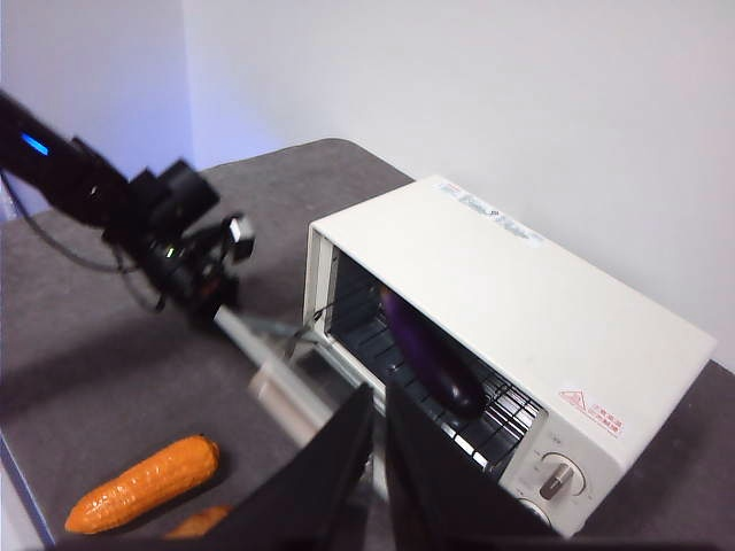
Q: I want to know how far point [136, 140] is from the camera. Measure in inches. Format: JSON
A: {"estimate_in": 55}
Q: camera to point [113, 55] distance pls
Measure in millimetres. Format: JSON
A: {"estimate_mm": 1244}
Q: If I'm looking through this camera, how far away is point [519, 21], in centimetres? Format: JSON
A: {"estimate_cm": 78}
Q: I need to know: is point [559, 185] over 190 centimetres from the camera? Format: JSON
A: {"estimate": false}
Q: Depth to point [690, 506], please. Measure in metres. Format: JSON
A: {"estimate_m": 0.58}
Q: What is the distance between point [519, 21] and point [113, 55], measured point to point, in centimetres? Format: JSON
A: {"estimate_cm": 98}
